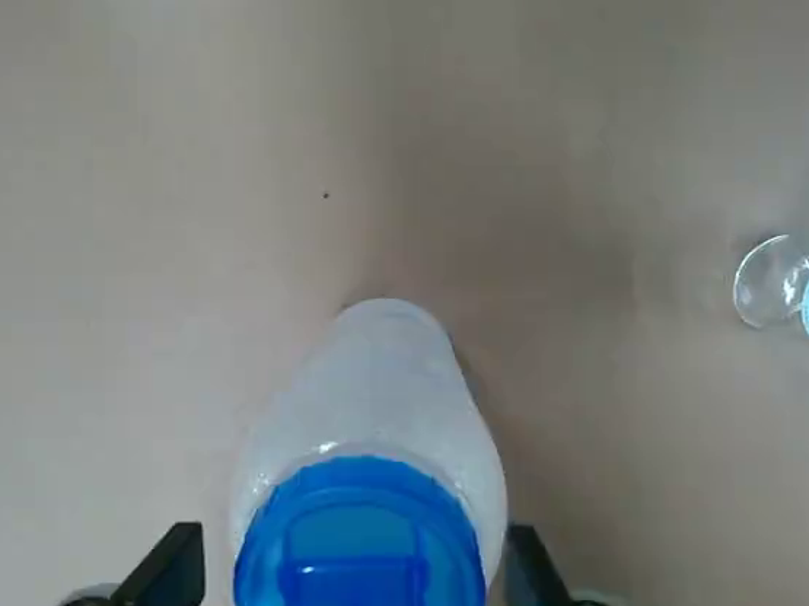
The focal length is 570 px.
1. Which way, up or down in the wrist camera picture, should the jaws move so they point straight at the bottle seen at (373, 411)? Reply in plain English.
For the jaws to point directly at the bottle seen at (373, 411), the camera frame direction is up.
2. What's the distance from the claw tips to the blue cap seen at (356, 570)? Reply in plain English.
Distance from the claw tips to the blue cap seen at (356, 570) is estimated at 34 mm.
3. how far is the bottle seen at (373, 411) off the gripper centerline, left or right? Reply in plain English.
To be in line with the bottle seen at (373, 411), the fingertips should slide 4 mm right.
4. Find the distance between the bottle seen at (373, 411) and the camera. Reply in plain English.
Judging by eye, the bottle seen at (373, 411) is 162 mm from the camera.
